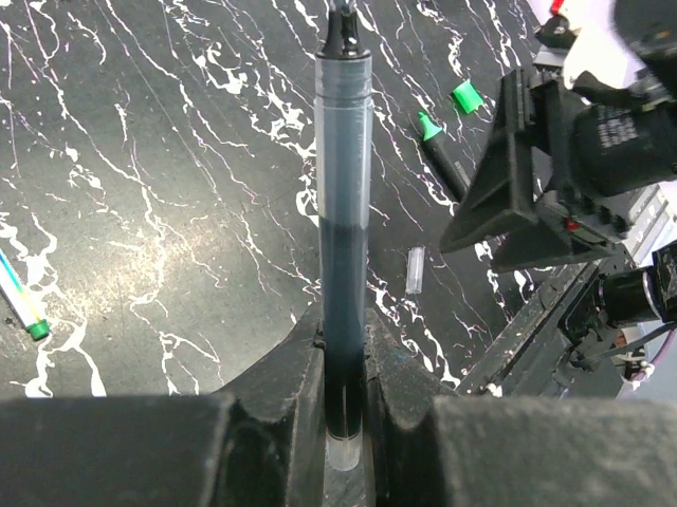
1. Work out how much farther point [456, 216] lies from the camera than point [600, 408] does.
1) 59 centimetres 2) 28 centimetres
2
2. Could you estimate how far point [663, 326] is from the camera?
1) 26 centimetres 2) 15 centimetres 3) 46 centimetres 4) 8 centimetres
3
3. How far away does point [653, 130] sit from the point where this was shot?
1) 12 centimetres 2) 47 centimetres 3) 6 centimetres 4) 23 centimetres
4
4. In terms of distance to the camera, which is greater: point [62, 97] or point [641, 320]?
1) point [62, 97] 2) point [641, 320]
2
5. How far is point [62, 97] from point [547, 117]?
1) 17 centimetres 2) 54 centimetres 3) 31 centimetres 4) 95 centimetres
3
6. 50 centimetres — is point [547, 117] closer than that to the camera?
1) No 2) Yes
2
